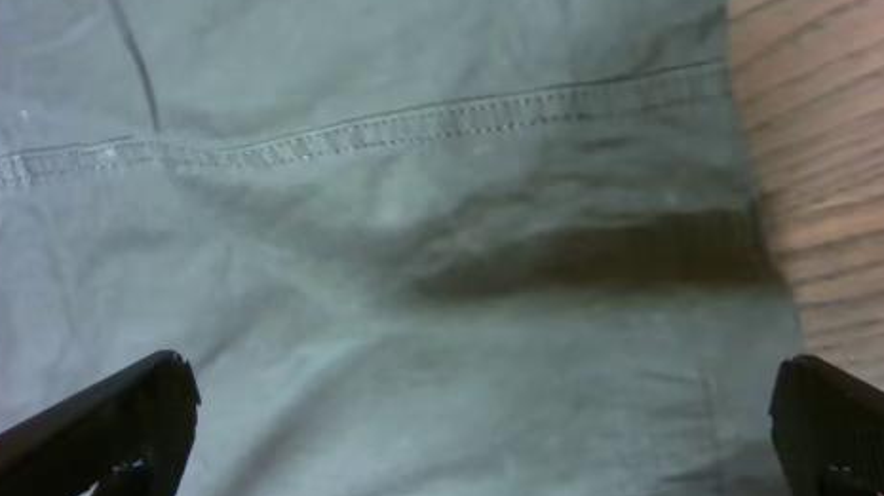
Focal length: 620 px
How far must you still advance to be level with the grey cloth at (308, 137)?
12.4 centimeters

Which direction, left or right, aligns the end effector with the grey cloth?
left

